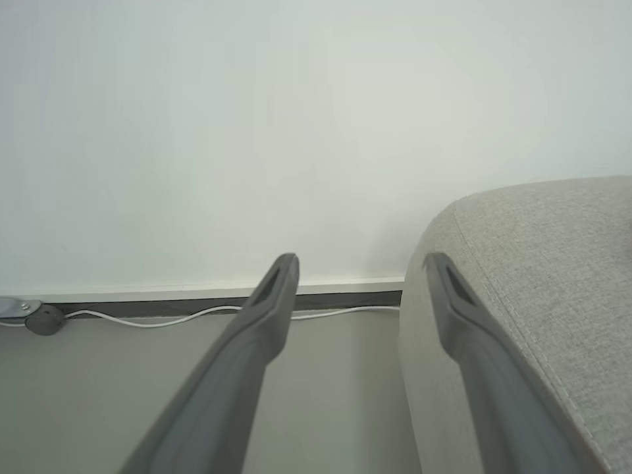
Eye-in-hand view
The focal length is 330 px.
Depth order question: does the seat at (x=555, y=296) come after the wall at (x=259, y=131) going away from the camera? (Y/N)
N.
